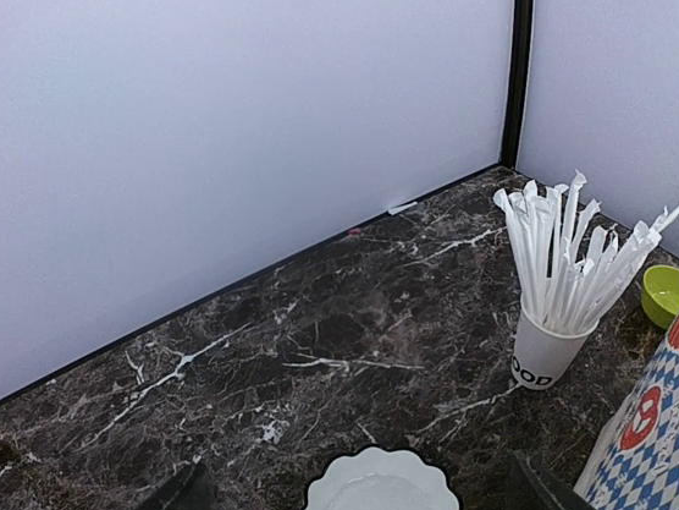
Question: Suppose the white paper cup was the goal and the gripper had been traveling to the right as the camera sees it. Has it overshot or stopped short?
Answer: stopped short

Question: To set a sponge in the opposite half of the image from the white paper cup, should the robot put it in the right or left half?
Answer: left

